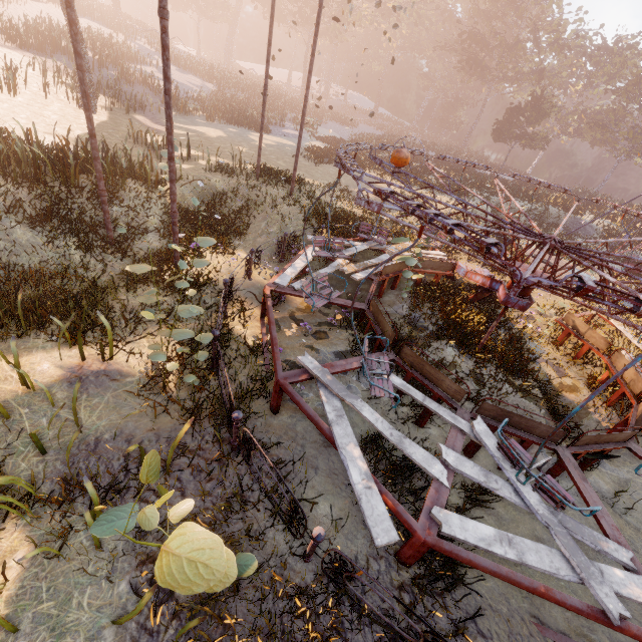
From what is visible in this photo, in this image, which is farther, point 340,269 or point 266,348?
point 340,269

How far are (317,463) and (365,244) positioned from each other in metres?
8.01

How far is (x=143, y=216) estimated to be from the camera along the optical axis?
1069 centimetres

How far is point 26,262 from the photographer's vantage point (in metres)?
8.23

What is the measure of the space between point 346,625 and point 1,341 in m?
7.67

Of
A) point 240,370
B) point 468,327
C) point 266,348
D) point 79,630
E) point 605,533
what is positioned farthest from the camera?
point 468,327

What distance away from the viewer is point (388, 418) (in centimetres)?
699

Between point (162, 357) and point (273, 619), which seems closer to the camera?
point (273, 619)

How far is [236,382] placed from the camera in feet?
22.6

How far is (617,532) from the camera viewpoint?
477 cm

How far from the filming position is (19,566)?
377 centimetres

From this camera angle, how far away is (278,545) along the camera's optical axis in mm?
4375

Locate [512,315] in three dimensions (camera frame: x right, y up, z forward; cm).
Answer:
(657, 19, 1103)

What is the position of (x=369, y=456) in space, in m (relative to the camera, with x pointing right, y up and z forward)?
(0.91, -2.55, 6.03)

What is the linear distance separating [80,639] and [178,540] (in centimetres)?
247

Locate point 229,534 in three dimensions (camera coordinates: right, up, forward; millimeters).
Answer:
(-1284, -2983, 4492)

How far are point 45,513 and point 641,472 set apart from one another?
421 inches

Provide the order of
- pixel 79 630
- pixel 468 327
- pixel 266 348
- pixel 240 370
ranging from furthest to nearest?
1. pixel 468 327
2. pixel 266 348
3. pixel 240 370
4. pixel 79 630

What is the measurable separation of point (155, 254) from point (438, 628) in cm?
1099

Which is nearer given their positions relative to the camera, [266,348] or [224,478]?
[224,478]

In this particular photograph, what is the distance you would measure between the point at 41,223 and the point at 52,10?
4152 centimetres

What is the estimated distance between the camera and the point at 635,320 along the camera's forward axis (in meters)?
13.8

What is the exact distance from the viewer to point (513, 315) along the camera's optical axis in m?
10.9
